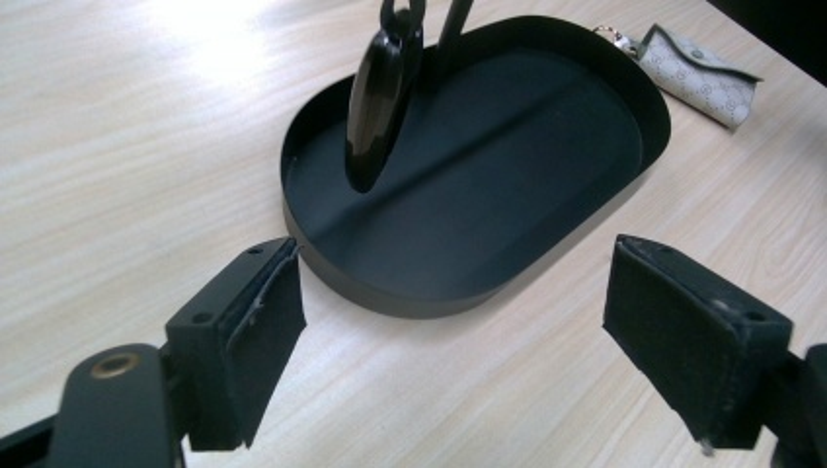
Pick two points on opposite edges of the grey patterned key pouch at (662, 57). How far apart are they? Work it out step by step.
Real size ~ 13.8 cm
Edge pixels: (608, 27), (749, 106)
Size in pixels = sqrt((749 - 608)**2 + (106 - 27)**2) = 162 px
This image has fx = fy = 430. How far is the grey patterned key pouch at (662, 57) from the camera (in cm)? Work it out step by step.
Distance from the camera = focal length * real size / size in pixels = 430 * 13.8 / 162 = 36.6 cm
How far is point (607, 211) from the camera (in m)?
0.288
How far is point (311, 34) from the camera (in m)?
0.308
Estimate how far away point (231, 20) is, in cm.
29.7
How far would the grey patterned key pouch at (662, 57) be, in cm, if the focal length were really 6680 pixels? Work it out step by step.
Distance from the camera = focal length * real size / size in pixels = 6680 * 13.8 / 162 = 569.0 cm
